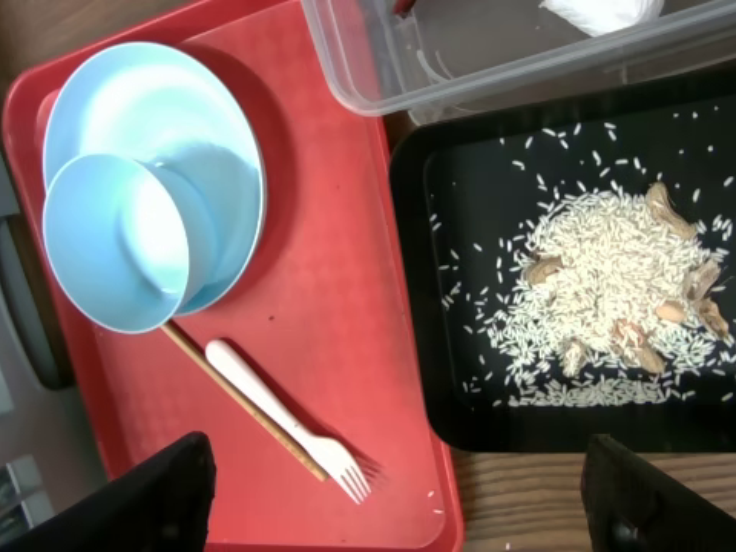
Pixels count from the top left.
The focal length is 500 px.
- What's the distance to the pale blue plate at <204, 140> from the camera position? Reply in plain English.
- Roughly 34.3 cm.
- Is the separation between the spot at <443, 417> and the camera under 20 cm? Yes or no?
- no
- In terms of distance to the camera, which is greater: the red rectangular serving tray at <342, 276> or the spot at <393, 193>? Reply in plain English.
- Looks like the red rectangular serving tray at <342, 276>.
- How far does the camera sit from the shallow black rectangular tray at <440, 184>? Reply in plain English.
- Close to 29.8 cm.
- Depth estimate for the spot at <284, 505>, please. Reply in plain English.
- Around 38.8 cm.
- If I'm looking through this camera, how far away is the spot at <617, 68>? Reply in plain English.
- About 25.1 cm.
- the depth at the spot at <482, 457>? Reply in plain English.
- 32.5 cm or so.
